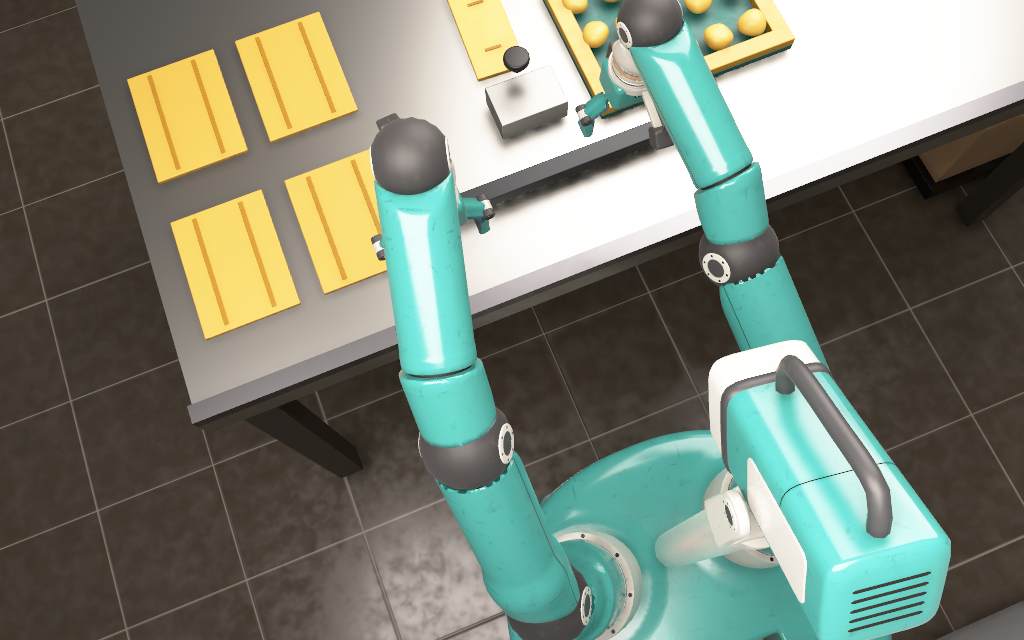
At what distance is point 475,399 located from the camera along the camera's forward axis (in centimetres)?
80.7

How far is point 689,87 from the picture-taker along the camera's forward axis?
948mm

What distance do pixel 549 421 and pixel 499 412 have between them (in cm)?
134.3

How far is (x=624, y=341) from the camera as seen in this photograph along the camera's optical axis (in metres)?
2.247

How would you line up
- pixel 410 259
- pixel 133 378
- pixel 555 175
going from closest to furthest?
1. pixel 410 259
2. pixel 555 175
3. pixel 133 378

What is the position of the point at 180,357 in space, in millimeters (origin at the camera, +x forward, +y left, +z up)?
(1383, 527, -60)

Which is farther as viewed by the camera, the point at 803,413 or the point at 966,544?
the point at 966,544

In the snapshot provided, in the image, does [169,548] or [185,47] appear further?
[169,548]

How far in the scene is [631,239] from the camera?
1390mm

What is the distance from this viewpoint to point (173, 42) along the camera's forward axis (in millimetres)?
1567

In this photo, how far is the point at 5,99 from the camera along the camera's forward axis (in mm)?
2540

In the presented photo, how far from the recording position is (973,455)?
212.6 centimetres

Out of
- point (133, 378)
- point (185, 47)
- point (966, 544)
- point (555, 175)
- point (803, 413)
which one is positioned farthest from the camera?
point (133, 378)

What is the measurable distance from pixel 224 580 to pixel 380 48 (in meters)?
1.324

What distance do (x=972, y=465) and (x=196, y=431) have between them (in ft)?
6.332

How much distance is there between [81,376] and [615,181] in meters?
1.581

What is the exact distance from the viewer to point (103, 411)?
7.349 feet

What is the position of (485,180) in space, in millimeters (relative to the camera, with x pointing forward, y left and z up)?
(1460, 45, 234)

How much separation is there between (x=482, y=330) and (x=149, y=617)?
1.062 metres

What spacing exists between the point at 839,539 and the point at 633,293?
179.5cm

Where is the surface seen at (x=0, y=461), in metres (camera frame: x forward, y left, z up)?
(2.209, 1.300, -0.360)

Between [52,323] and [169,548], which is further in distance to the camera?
[52,323]

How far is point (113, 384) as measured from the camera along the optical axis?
2261 millimetres
